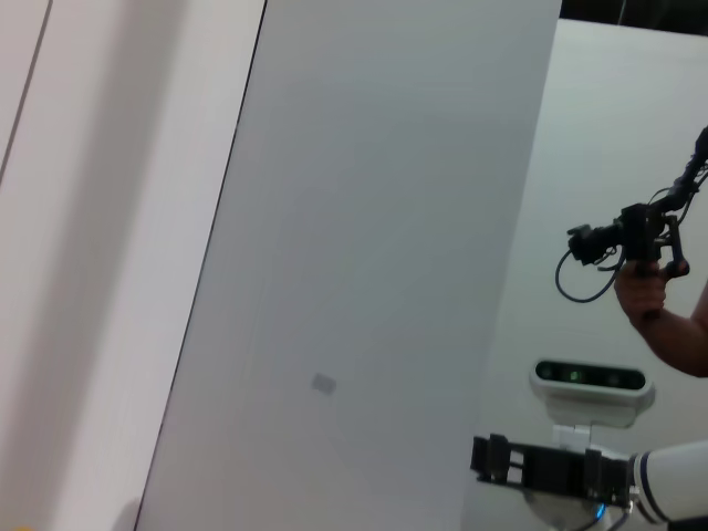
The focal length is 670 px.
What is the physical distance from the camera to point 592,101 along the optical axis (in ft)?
9.427

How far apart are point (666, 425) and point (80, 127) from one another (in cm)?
266.9

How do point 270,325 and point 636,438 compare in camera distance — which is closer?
point 270,325

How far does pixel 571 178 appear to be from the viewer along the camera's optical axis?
2811 millimetres

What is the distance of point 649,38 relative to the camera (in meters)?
2.893

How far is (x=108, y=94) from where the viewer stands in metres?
0.638

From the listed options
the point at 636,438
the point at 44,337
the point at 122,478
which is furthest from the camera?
the point at 636,438

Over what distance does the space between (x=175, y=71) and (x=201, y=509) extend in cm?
54.2

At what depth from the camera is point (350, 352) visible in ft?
2.889

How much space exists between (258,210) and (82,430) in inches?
14.46

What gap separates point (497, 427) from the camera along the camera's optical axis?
270.1cm

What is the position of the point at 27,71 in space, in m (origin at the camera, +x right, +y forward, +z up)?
(-0.247, 0.525, 0.153)

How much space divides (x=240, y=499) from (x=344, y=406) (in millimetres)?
177

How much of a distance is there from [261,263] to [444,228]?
0.251 metres

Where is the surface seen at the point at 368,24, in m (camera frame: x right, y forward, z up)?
(0.031, 0.947, 0.342)

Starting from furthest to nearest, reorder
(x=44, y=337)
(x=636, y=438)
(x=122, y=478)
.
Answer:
(x=636, y=438) → (x=122, y=478) → (x=44, y=337)

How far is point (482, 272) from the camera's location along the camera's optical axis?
0.879m

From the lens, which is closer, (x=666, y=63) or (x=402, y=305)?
(x=402, y=305)

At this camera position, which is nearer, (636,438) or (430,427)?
(430,427)

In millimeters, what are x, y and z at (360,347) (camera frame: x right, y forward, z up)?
(17, 880, -103)

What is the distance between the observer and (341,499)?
851mm

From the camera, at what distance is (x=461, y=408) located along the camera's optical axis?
854mm

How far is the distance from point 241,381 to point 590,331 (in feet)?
6.901
